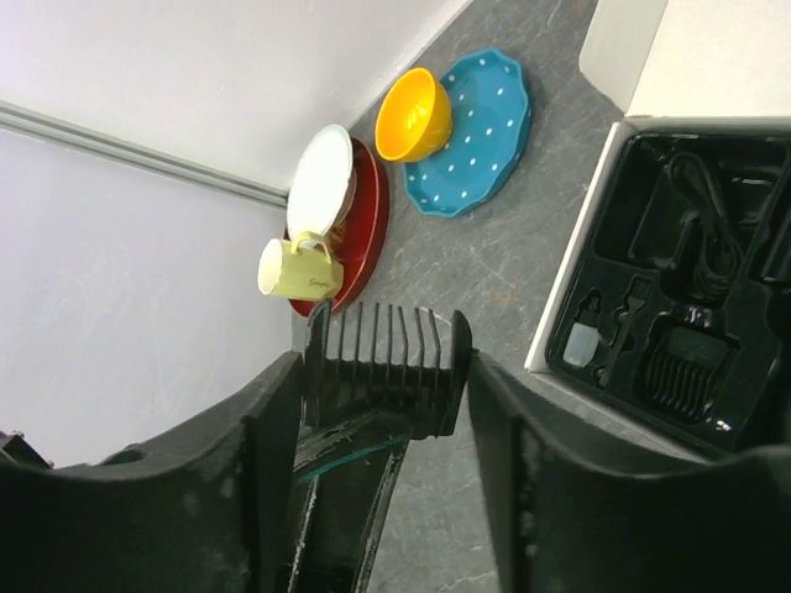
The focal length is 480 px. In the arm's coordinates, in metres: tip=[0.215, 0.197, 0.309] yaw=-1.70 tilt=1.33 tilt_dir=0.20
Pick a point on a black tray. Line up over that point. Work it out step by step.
Black tray: pixel (701, 370)
Spot straight below the gripper: (387, 364)
Error right in the picture ≈ -0.007 m, ignoring height (the point only appears right of the landing spot because of the viewpoint)
Error up in the picture ≈ 0.019 m
Picture right, in the arm's axes = (cos(yaw), sin(yaw)) = (cos(-1.70), sin(-1.70)) = (-0.129, -0.992)
Picture up, in the arm's axes = (-sin(yaw), cos(yaw)) = (0.992, -0.129)
Move = error right × picture right + error up × picture up = -0.007 × (-0.129, -0.992) + 0.019 × (0.992, -0.129) = (0.020, 0.004) m
Target = tip + move = (0.215, 0.197) + (0.020, 0.004) = (0.235, 0.201) m
Length of the move = √(0.020² + 0.004²) = 0.02040 m
Lined up to begin with (within 0.02 m)? 0.02040 ≥ 0.02, so no
